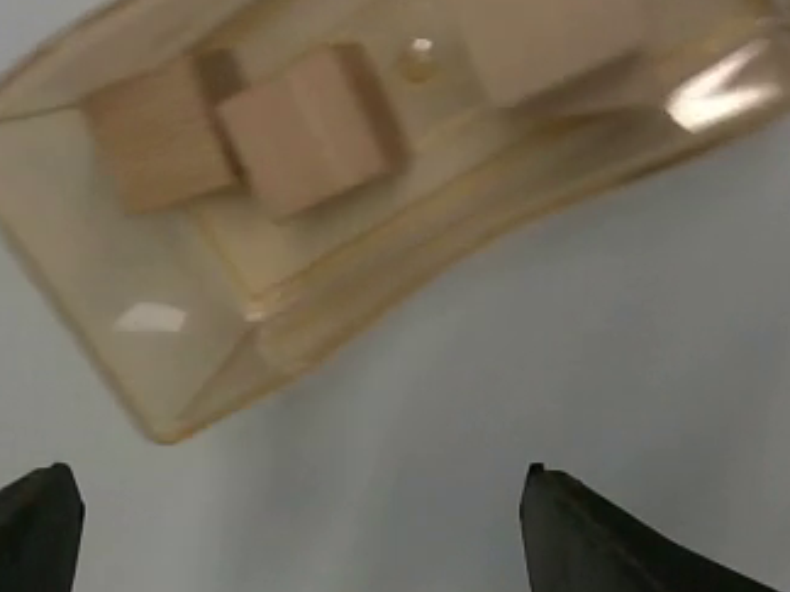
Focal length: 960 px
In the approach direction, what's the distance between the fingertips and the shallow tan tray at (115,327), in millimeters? 103mm forward.
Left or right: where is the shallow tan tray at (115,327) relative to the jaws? Going by the photo, left.
